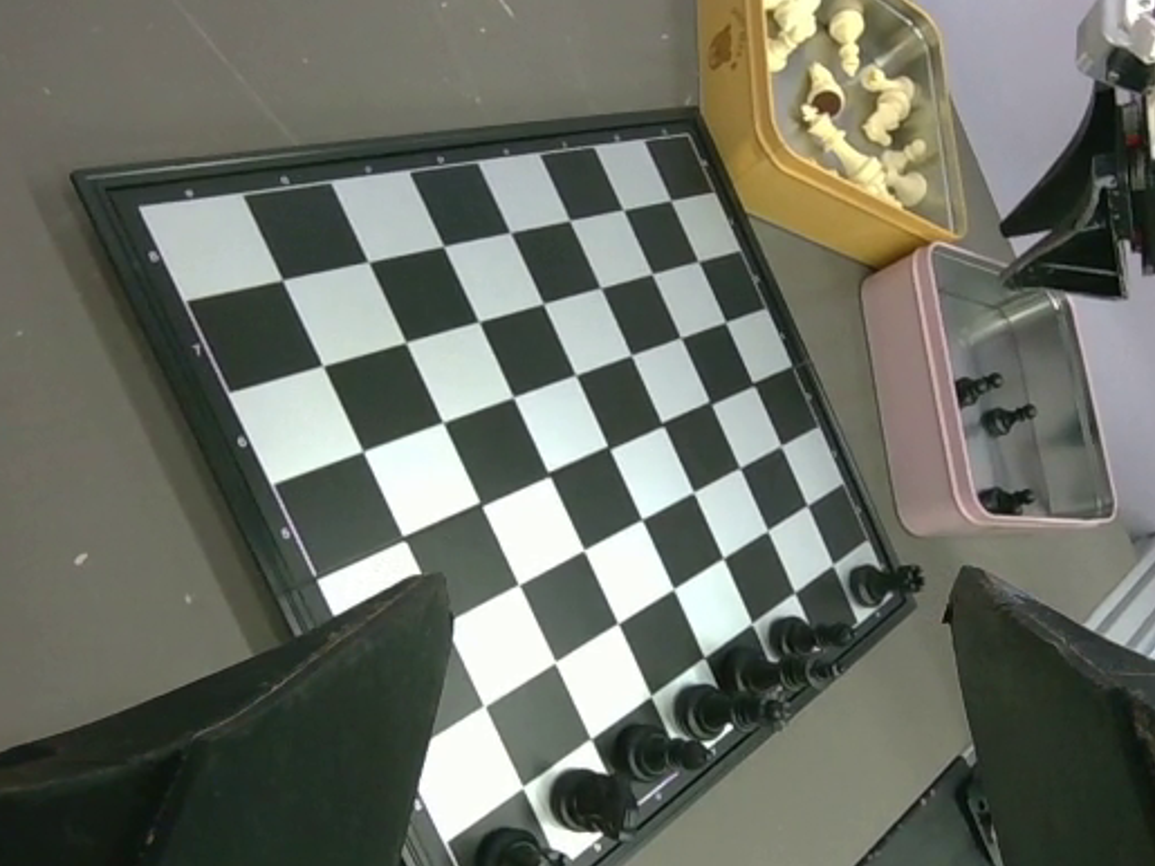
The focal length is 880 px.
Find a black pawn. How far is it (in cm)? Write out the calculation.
Pixel: (871, 582)
Edges: (851, 585), (922, 585)
Size in pixels = 922 - 851 = 71 px
Real size ≈ 4.0 cm
Distance = focal length * real size / size in pixels = 880 * 4.0 / 71 = 49.6 cm
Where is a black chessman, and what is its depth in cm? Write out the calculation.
Pixel: (516, 862)
Edges: (476, 862), (568, 862)
Size in pixels = 568 - 476 = 92 px
Real size ≈ 3.3 cm
Distance = focal length * real size / size in pixels = 880 * 3.3 / 92 = 31.6 cm
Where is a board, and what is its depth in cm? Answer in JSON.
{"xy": [496, 357], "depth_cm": 37.6}
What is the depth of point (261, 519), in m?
0.304
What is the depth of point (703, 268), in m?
0.468
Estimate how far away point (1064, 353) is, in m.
0.670
